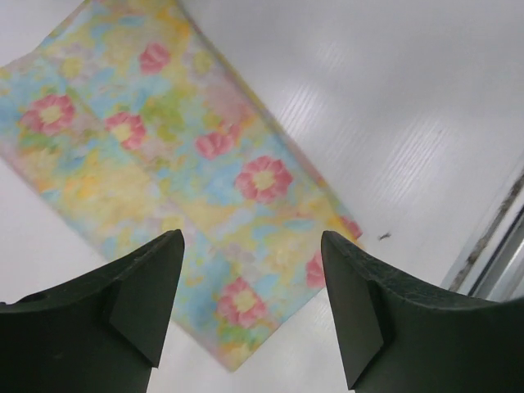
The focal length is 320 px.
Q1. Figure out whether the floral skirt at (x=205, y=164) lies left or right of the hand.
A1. Left

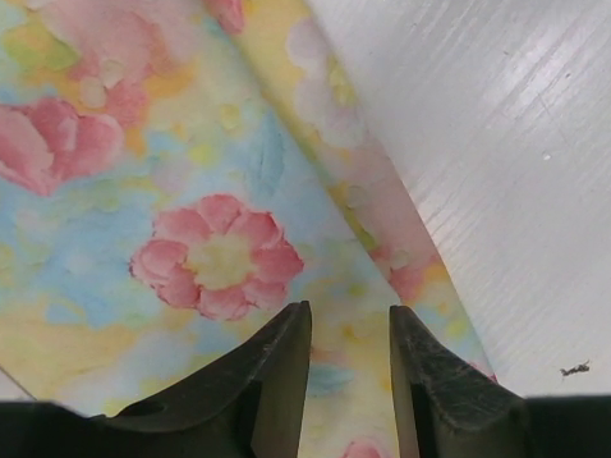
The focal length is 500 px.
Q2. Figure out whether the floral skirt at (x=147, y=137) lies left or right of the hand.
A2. Left

